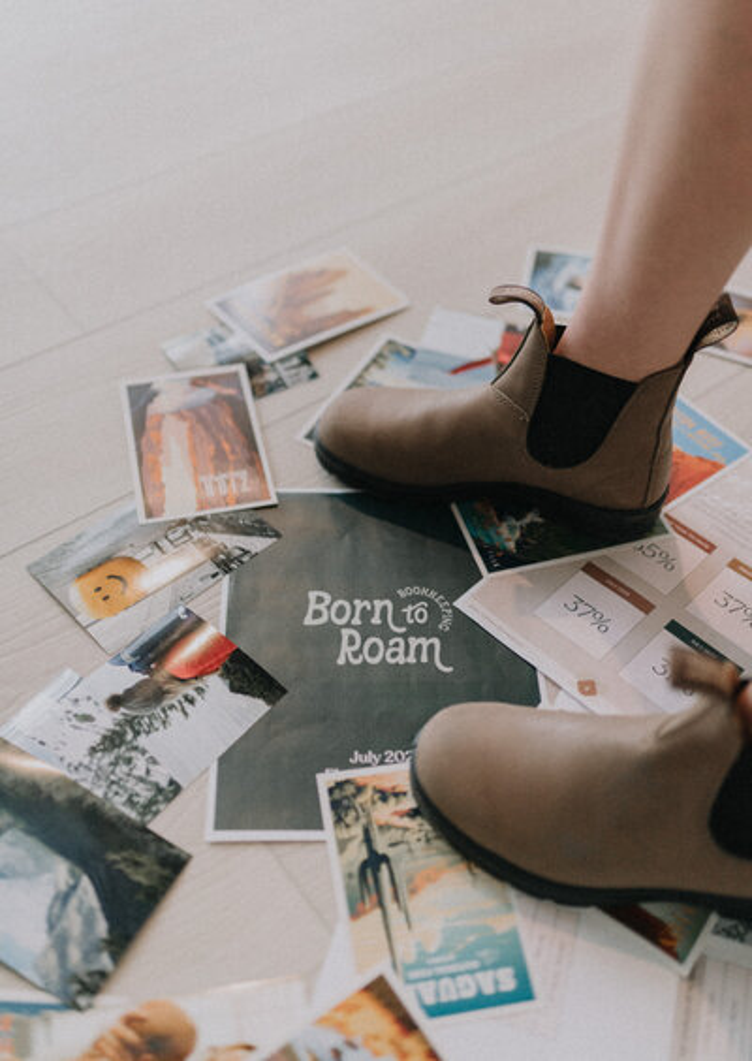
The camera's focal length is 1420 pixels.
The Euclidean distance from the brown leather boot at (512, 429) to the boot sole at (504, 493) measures 6.2cm.
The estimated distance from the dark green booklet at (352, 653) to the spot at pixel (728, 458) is 35.0cm.
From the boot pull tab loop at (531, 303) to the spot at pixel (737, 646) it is 28.3cm.
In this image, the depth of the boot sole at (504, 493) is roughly 105.8cm.
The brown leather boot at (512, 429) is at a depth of 101.5cm.
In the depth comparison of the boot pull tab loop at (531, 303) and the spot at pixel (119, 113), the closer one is the boot pull tab loop at (531, 303).
